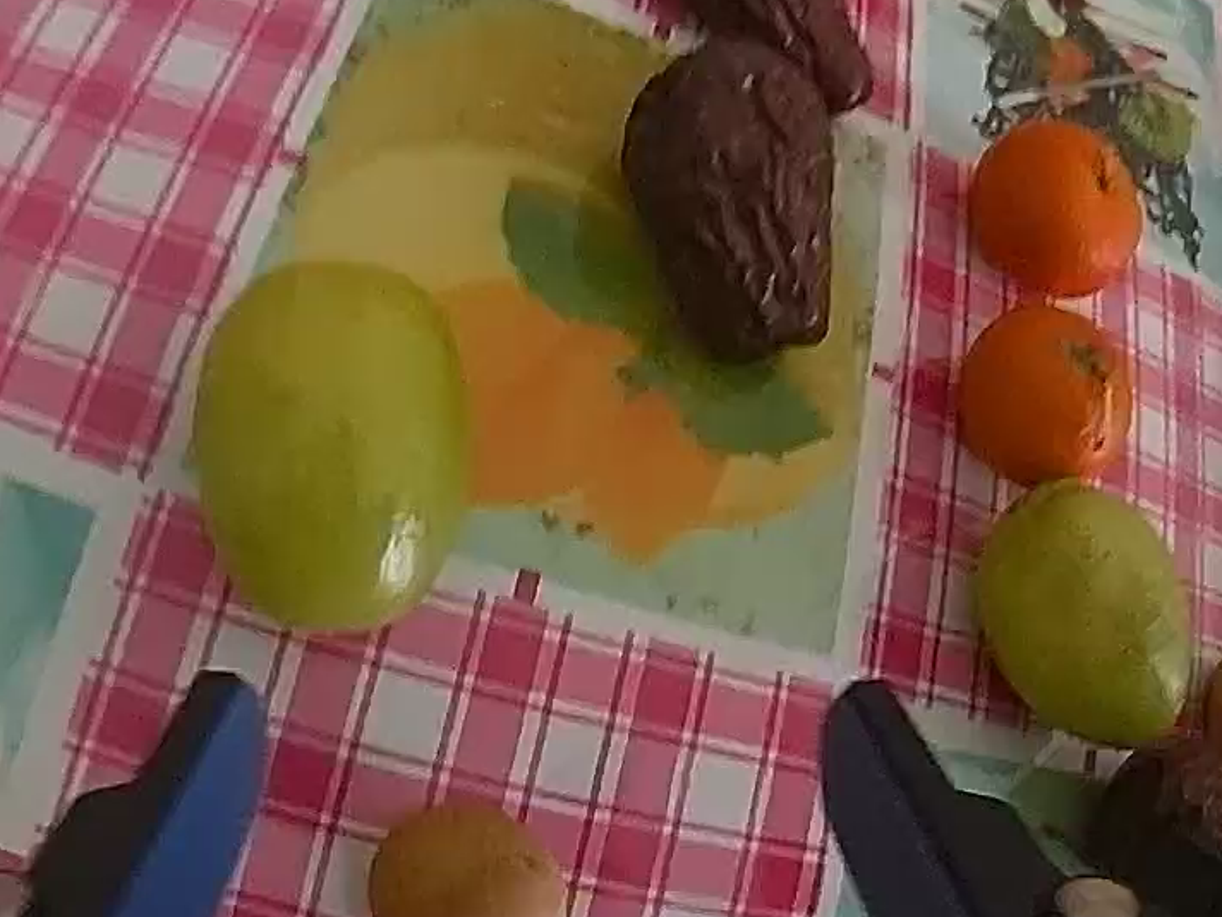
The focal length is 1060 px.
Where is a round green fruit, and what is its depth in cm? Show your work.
Position in the image: (328, 430)
Endpoints: (332, 263), (332, 631)
Apparent span = 631 − 263 = 368 px
Real span ≈ 4.9 cm
Depth = focal length × real span / apparent span = 1060 × 4.9 / 368 = 14.1 cm
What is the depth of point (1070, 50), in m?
0.254
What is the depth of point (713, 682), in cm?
17.0
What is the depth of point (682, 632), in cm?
17.1
